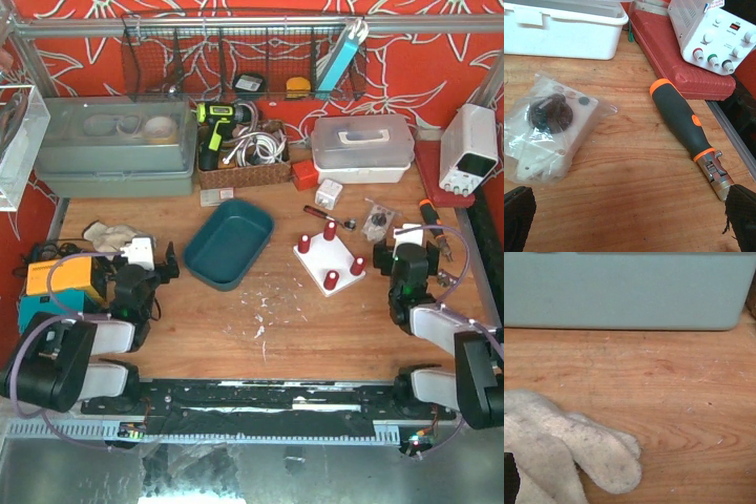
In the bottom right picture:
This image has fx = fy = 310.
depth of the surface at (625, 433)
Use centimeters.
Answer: It's roughly 22.3 cm from the lens.
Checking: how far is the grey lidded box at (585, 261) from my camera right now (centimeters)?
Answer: About 26.8 cm.
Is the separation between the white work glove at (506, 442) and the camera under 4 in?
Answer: No.
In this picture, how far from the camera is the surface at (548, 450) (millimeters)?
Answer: Approximately 189 mm.
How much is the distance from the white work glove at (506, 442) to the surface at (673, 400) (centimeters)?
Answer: roughly 12.6 cm
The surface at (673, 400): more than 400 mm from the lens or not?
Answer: No.
